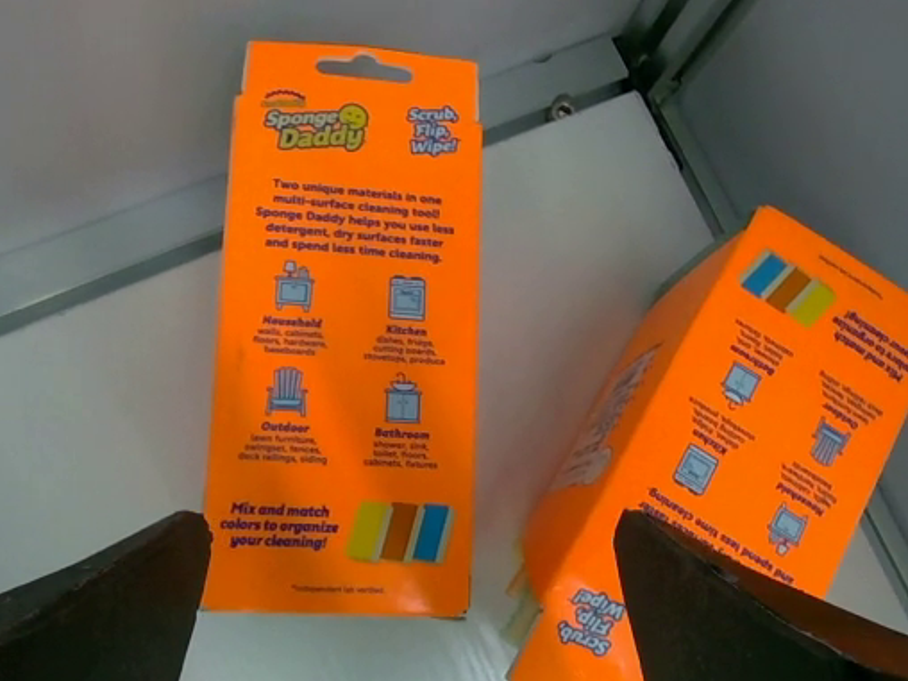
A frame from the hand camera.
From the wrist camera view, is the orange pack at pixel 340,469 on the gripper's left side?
Yes.
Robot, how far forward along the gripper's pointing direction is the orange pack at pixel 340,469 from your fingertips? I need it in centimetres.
3.0 centimetres.
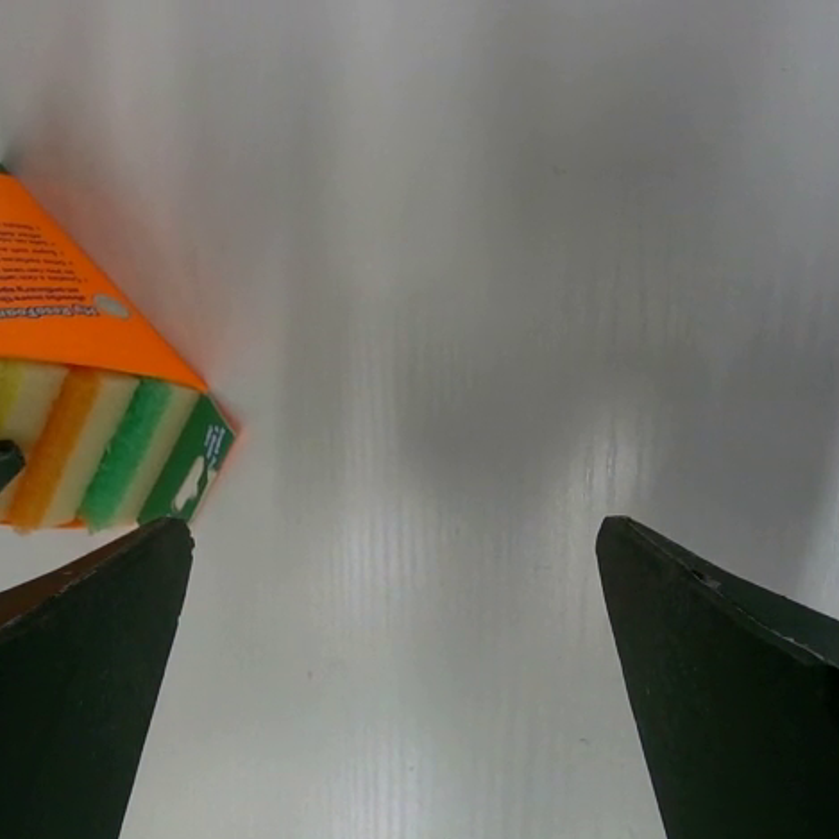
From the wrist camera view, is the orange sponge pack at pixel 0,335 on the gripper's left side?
Yes.
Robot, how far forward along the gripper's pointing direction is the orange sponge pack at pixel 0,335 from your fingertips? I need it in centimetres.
7.2 centimetres.
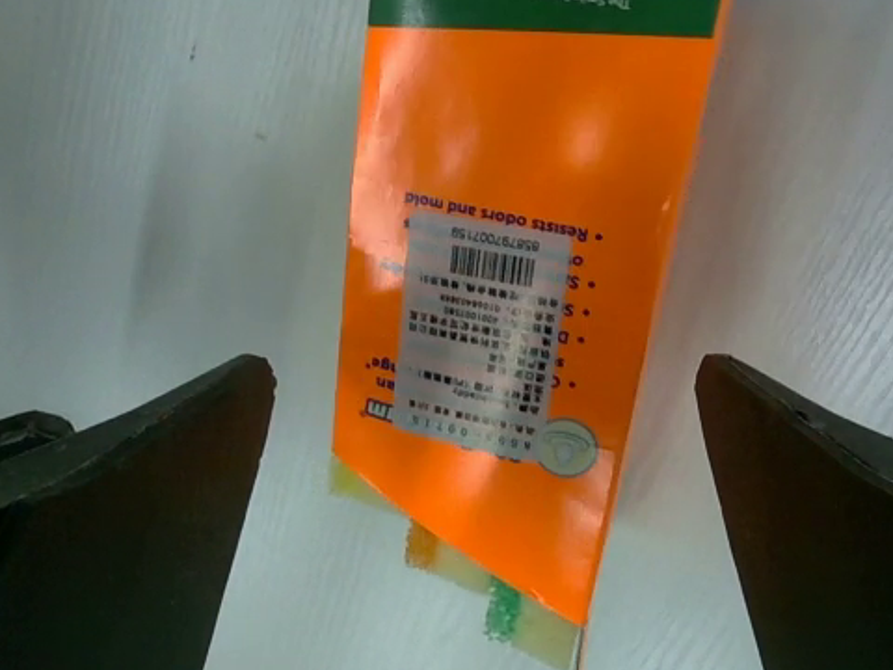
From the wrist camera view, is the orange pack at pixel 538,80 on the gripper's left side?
No.
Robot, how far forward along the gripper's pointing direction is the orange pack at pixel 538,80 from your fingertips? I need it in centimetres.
3.4 centimetres.
